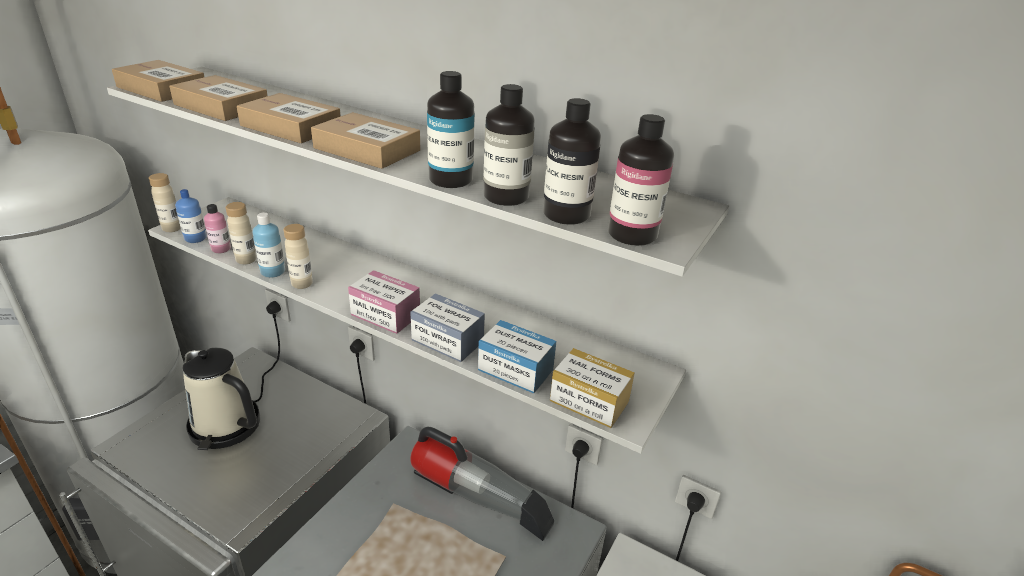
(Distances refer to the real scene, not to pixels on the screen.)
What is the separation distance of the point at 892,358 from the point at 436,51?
0.953 metres

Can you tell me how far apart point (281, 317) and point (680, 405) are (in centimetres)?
119.2

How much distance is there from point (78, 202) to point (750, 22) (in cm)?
154.5

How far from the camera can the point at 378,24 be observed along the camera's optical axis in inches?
48.69

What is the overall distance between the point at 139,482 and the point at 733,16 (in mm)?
1625

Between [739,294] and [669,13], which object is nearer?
[669,13]

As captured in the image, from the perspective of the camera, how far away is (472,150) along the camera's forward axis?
1.029 metres

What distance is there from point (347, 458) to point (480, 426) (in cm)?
36.2

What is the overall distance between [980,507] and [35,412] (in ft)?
7.247

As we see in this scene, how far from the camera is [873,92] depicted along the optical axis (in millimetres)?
868

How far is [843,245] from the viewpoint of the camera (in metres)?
0.979

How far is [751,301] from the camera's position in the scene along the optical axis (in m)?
1.099

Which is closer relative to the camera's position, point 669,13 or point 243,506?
point 669,13

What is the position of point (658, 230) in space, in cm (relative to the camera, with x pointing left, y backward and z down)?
(-21.1, -91.5, -8.3)

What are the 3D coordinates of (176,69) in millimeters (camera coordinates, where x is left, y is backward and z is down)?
(732, -1388, -477)

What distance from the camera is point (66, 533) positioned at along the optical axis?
236.0cm

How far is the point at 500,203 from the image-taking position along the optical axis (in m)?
0.992

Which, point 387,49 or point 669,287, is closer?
point 669,287

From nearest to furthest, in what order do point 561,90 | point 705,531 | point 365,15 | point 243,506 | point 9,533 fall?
point 561,90 → point 365,15 → point 705,531 → point 243,506 → point 9,533

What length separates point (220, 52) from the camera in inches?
59.26

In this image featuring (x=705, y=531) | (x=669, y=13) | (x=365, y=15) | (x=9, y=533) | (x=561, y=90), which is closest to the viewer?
(x=669, y=13)

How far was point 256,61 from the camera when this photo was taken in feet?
4.779

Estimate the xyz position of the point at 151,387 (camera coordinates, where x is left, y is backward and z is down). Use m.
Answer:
(1.078, -1.903, 0.298)
